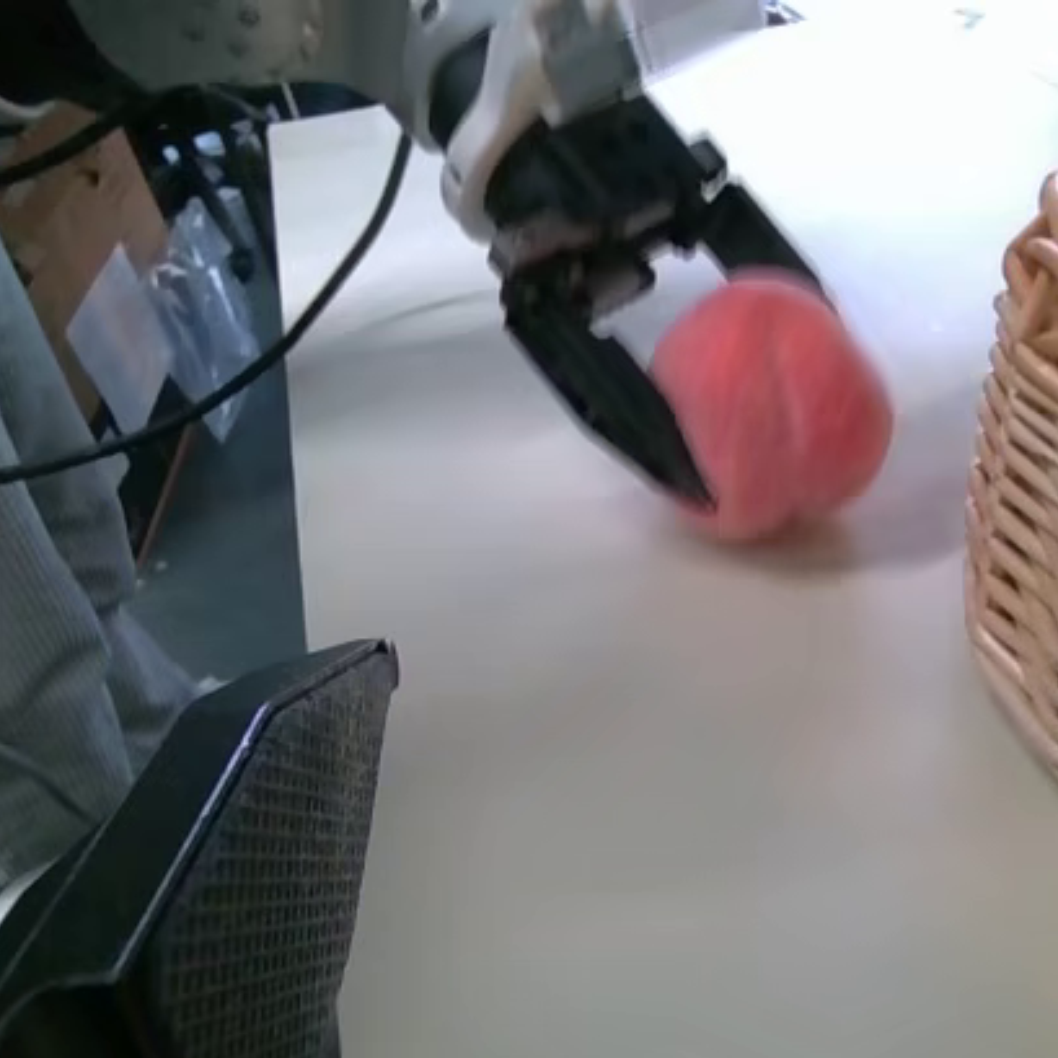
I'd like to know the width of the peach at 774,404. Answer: About 5.0 cm
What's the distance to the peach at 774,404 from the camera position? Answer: About 24.7 cm
